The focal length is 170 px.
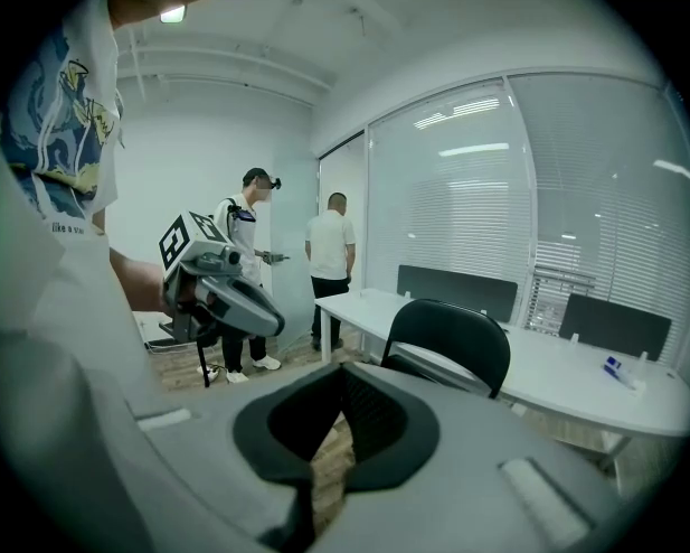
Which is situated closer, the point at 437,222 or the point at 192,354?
the point at 437,222

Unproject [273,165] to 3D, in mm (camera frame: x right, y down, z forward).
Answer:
(-893, -1405, 1802)

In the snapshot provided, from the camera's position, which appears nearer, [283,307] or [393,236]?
[393,236]

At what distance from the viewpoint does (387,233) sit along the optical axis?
4.419 ft

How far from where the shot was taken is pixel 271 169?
1883 millimetres

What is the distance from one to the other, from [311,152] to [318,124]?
0.477 meters

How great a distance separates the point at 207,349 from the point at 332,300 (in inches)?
66.73

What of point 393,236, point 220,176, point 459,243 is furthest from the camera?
point 220,176

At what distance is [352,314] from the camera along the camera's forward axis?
0.937 meters

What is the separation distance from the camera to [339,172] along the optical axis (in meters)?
1.836

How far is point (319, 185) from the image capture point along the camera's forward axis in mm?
2167

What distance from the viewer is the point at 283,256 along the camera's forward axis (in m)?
2.021

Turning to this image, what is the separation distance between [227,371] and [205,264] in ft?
5.261

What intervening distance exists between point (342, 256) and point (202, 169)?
6.396 ft

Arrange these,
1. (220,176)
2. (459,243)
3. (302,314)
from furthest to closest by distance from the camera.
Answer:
(302,314), (220,176), (459,243)

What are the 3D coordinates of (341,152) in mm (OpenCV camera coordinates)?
(-37, -1486, 1765)

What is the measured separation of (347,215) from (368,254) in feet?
1.926

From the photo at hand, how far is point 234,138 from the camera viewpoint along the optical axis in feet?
4.988

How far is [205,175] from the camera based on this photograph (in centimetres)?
144.2

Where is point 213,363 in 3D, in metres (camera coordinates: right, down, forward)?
(-1.351, 0.882, 1.333)

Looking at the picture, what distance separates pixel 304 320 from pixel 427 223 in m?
2.020

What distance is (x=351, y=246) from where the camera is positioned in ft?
5.277

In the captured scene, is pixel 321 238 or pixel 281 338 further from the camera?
pixel 281 338
